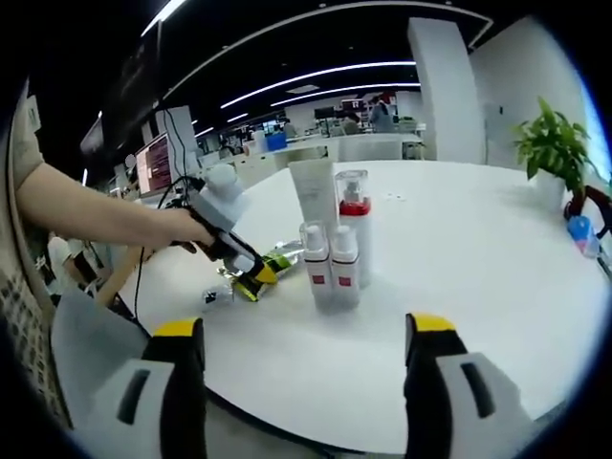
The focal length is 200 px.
Question: Taking pixel (330,269) as the closer one, how much farther is pixel (447,160)? (in centimeters) Reply in plain English.
Answer: The distance from the camera to pixel (447,160) exceeds that to pixel (330,269) by 173.9 cm.

Question: Depth reading at pixel (399,70)? (in centimeters) Reply in plain English.
Answer: The range from the camera to pixel (399,70) is 353.0 cm.

Question: Which is closer: pixel (439,169), pixel (450,186)? Reply in plain English.
Answer: Pixel (439,169) and pixel (450,186) differ in depth, and the closer of them is pixel (450,186).

Question: Which sits closer to the camera, pixel (362,114) or pixel (278,215), in this frame? Reply in plain English.
Answer: Pixel (362,114) and pixel (278,215) differ in depth, and the closer of them is pixel (278,215).

Question: How distant is pixel (450,186) from pixel (439,169)? (in centimeters) Reply in plain English.
Answer: Pixel (439,169) and pixel (450,186) sit about 26.1 cm from each other.

Question: Estimate the true distance between pixel (399,70) and pixel (362,114). (in centimeters) Reply in plain English.
Answer: Measured in 3D, the distance from pixel (399,70) to pixel (362,114) is 185.0 cm.

